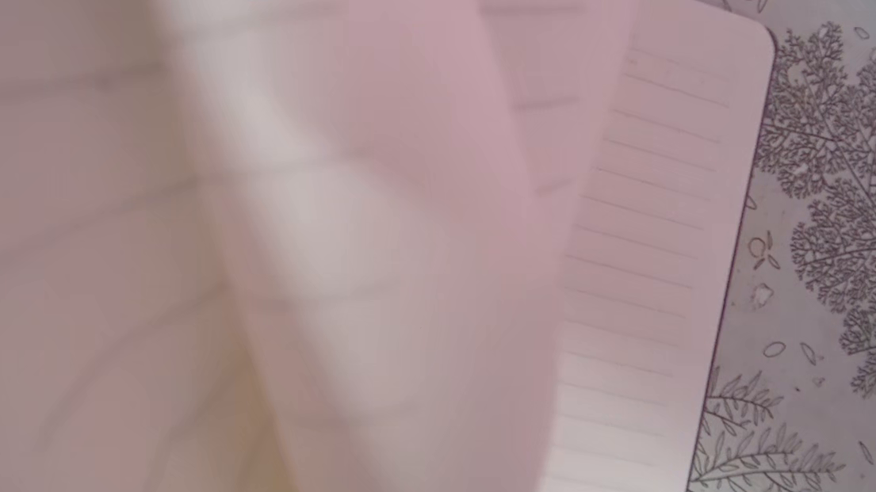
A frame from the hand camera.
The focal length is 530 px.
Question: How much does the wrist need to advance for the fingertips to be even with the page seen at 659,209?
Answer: 3.3 in

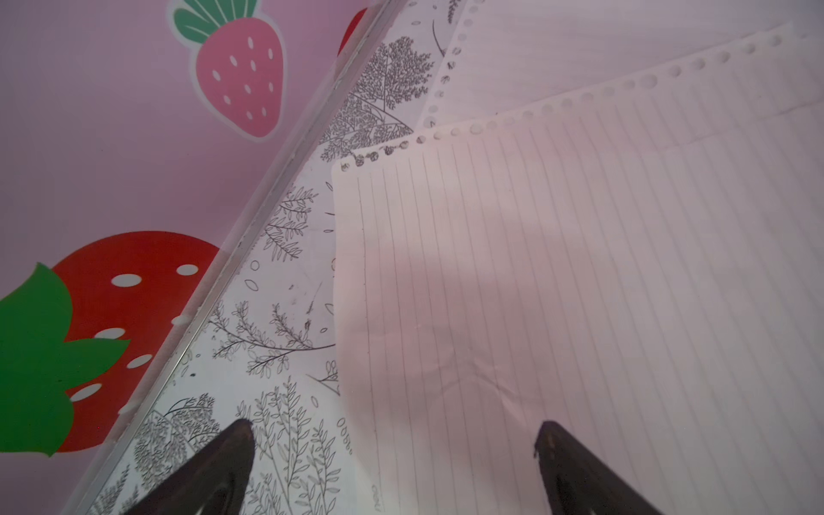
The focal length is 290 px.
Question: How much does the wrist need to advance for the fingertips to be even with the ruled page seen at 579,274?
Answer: 1.9 in

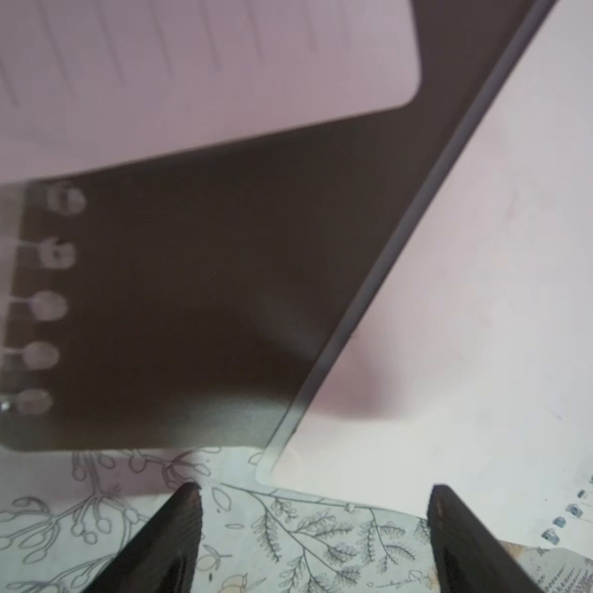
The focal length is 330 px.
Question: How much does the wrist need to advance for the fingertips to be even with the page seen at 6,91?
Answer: 0.3 in

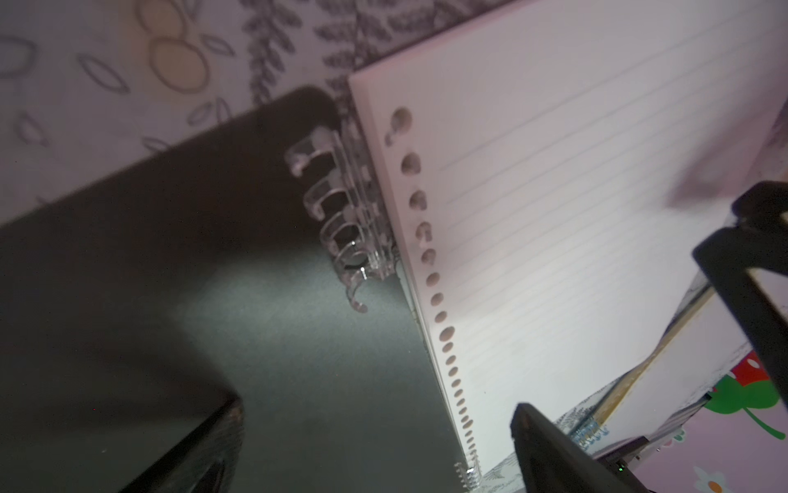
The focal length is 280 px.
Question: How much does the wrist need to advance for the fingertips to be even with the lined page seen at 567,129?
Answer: 1.1 in

